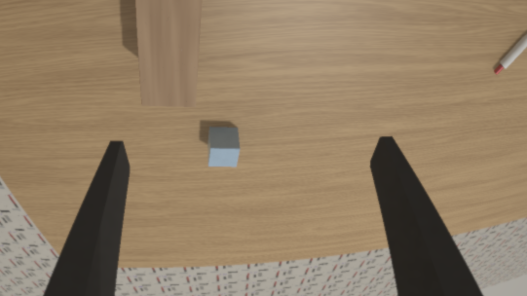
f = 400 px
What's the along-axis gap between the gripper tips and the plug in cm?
17.0 centimeters
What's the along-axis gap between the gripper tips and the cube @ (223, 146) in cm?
14.4 centimeters
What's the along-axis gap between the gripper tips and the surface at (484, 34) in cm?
17.5 centimeters
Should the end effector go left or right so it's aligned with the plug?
right
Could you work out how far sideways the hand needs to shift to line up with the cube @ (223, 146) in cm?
left by 0.6 centimeters
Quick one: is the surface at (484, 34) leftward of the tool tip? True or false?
false
